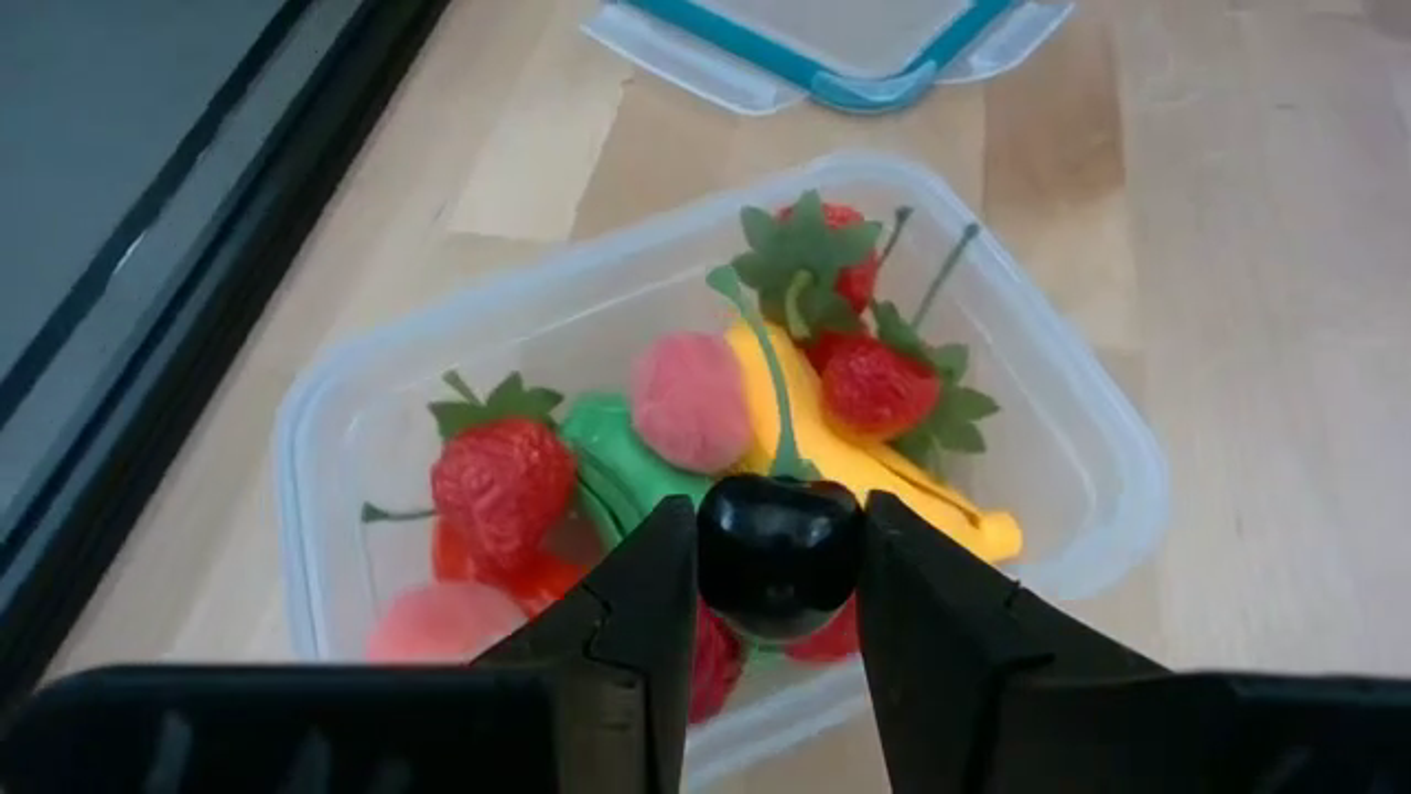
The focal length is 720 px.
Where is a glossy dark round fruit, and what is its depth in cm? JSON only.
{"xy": [777, 521], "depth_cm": 9.5}
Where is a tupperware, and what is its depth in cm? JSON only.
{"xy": [556, 320], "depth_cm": 18.9}
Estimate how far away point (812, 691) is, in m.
0.13
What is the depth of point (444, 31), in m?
0.32
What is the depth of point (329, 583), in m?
0.15
